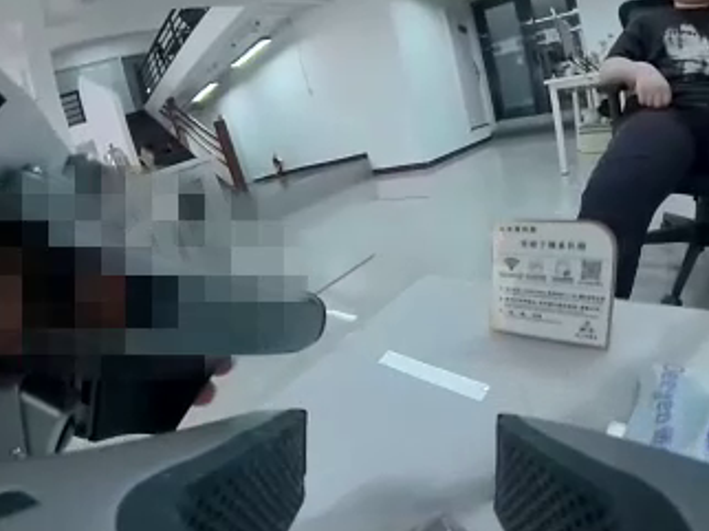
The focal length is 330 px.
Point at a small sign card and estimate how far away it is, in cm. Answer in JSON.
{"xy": [553, 267], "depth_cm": 29.0}
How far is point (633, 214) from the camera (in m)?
0.641
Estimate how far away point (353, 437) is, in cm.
26.0
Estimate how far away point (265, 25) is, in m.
4.365
